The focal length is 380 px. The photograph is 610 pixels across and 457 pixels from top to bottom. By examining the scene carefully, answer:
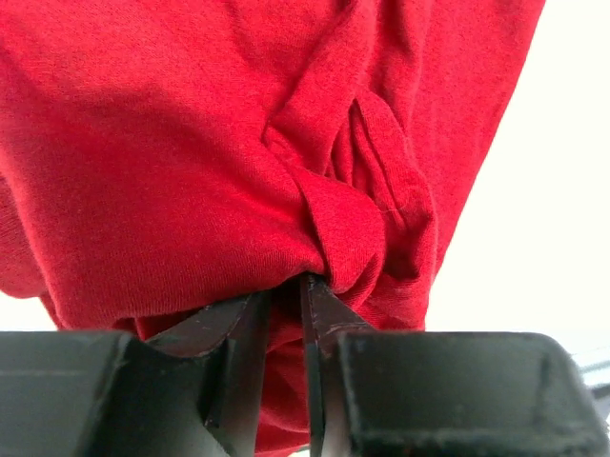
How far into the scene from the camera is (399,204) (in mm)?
142

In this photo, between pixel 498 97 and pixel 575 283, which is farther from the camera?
pixel 575 283

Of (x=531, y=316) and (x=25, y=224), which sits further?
(x=531, y=316)

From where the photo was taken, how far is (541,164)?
202 millimetres

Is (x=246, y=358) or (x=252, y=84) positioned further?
(x=252, y=84)

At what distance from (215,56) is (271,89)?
0.067ft

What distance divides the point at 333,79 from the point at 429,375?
4.48 inches

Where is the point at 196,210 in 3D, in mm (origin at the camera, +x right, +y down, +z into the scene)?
(-31, -6, 114)

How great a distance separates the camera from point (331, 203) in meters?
0.13

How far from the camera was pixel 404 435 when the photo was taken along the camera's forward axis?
0.03m

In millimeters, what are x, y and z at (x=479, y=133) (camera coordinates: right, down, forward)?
(78, -42, 159)

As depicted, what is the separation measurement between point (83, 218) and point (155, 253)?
0.074 ft

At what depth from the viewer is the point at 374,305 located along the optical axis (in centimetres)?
15.5

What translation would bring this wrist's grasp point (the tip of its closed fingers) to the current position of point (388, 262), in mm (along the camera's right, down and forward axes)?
(42, -5, 2)

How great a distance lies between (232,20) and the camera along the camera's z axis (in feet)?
0.38

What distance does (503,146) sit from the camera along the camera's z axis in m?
0.18

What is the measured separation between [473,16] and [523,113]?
65 millimetres

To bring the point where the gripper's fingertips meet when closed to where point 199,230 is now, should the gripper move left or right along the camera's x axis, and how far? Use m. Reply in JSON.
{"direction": "left", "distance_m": 0.024}

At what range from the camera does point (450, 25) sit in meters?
0.14

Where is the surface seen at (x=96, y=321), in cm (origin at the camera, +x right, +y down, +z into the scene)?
(-5.9, 2.6, 10.8)

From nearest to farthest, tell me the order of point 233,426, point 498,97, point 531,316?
1. point 233,426
2. point 498,97
3. point 531,316

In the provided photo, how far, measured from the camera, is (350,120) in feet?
0.45

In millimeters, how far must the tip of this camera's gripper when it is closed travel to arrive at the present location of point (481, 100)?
109

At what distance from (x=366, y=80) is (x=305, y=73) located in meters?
0.03

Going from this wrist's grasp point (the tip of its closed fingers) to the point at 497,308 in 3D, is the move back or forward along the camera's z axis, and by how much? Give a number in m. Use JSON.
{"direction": "forward", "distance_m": 0.087}

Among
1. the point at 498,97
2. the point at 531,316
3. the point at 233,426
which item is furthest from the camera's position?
the point at 531,316
